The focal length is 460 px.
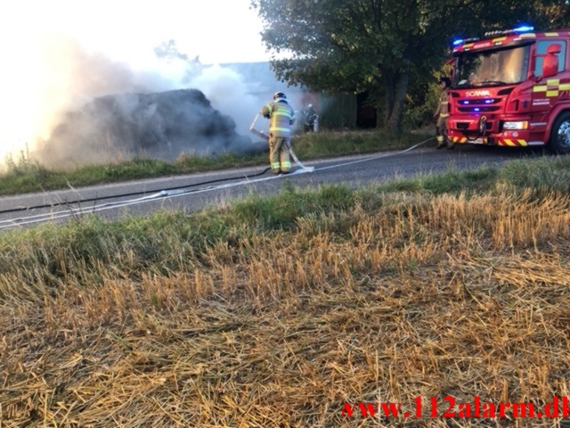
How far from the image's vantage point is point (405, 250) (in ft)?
11.4

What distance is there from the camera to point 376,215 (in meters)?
4.59

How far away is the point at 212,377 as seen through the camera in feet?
7.17

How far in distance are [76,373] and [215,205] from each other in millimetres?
3141

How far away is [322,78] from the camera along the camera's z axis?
16031mm

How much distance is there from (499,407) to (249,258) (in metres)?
2.22

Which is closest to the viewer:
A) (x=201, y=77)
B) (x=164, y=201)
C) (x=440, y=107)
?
(x=164, y=201)

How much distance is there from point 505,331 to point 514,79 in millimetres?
8762

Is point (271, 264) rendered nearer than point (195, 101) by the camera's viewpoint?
Yes

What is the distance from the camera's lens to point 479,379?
6.82ft

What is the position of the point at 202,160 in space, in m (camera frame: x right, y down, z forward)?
(-2.05, -1.34, 11.57)

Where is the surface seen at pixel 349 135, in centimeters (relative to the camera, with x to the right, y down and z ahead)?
(198, -239, 1427)

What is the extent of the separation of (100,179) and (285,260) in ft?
25.2

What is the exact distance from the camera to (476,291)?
2896 mm

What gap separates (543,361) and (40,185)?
945cm

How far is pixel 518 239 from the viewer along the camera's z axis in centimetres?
375

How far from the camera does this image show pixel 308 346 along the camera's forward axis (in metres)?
2.39

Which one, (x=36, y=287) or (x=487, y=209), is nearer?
(x=36, y=287)

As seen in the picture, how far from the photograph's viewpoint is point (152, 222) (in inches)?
183

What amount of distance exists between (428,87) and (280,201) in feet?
61.6

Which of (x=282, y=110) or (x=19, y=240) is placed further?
(x=282, y=110)

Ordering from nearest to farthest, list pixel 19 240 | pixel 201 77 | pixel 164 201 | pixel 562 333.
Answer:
pixel 562 333, pixel 19 240, pixel 164 201, pixel 201 77

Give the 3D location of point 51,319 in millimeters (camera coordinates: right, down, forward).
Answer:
(-1407, 635, 2793)
